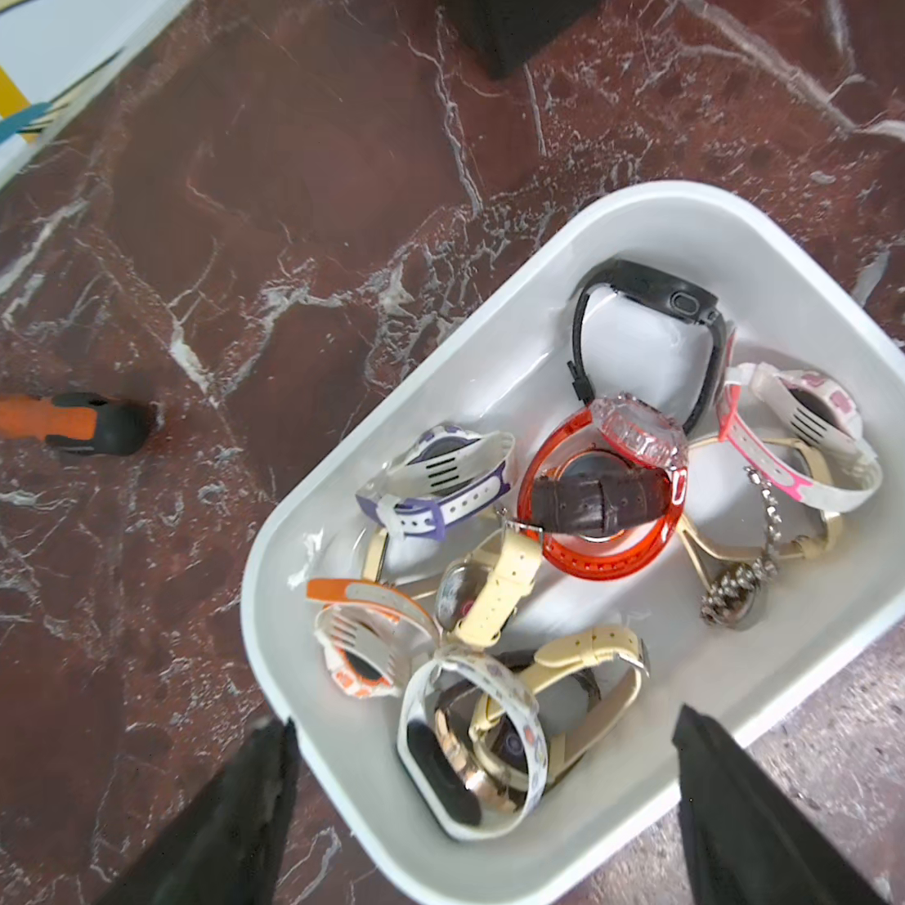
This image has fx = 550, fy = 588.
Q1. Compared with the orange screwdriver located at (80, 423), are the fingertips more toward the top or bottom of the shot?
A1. Bottom

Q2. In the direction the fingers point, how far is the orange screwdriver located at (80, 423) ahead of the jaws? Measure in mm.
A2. Roughly 185 mm

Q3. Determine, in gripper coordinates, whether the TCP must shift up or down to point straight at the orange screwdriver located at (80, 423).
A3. Down

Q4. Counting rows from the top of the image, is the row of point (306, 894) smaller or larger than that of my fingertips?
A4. Larger

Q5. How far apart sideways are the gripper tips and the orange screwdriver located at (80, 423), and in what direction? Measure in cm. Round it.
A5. 20 cm to the left

